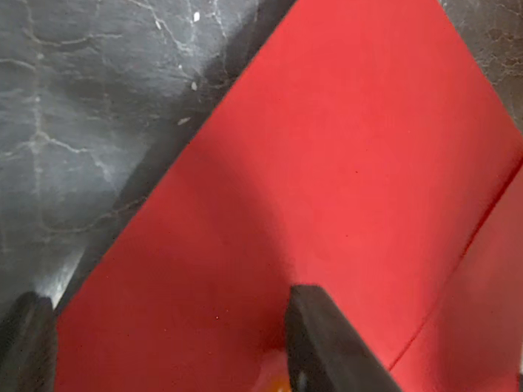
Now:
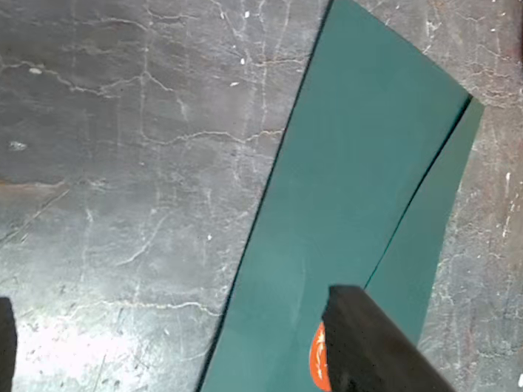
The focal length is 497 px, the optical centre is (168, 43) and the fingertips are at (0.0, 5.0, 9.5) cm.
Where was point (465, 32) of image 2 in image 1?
out of view
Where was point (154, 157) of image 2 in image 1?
[67, 254]
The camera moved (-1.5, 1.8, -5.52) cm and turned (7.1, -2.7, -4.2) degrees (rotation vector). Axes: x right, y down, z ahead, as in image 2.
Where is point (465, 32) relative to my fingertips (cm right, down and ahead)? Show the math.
In image 1: out of view, so can't triangulate
Estimated depth: about 22.9 cm
Right of the camera = (x - centre x) * depth / focal length = (465 - 168) * 22.9 / 497 = 13.7 cm
Down from the camera = (y - centre y) * depth / focal length = (32 - 43) * 22.9 / 497 = -0.5 cm
From the fingertips = (right, down, depth) - fingertips = (13.7, -0.5, 22.9) - (0.0, 5.0, 9.5) = (13.7, -5.5, 13.4) cm
Between the fingers? no
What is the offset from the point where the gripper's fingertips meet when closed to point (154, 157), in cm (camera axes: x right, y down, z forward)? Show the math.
In image 1: (67, 254)
Lens distortion: small
With the camera's turn undone = (67, 254) rotated by (-7.1, 2.7, 4.2) degrees = (67, 321)
Shift in y = 321 - 157 = 164 px
Pixels from centre = 321 - 43 = 278 px
Depth = (focal length * move down - pixels from centre * move ahead) / shift = (497 * 1.8 - 278 * (-5.52)) / 164 = (894.6 - (-1534.56)) / 164 = 2429.16 / 164 = 14.8 cm
Right of the camera: about -0.4 cm
Down from the camera: about 3.2 cm
From the fingertips = (right, down, depth) - fingertips = (-0.4, 3.2, 14.8) - (0.0, 5.0, 9.5) = (-0.4, -1.8, 5.3) cm
Between the fingers? no
